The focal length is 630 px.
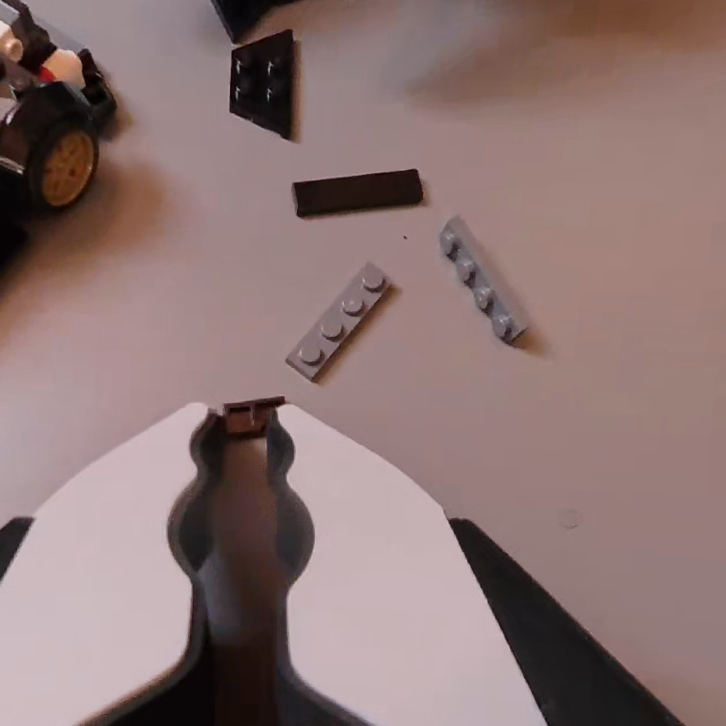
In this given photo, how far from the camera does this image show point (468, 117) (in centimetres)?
18.5

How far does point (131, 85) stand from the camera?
0.170 m

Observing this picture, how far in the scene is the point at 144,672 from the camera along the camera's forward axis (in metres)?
0.062

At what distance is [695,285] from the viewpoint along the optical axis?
0.179 metres

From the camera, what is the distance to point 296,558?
96 millimetres

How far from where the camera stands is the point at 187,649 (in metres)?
0.066

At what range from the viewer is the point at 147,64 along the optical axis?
17.3 centimetres

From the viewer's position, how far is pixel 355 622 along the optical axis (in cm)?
7.4
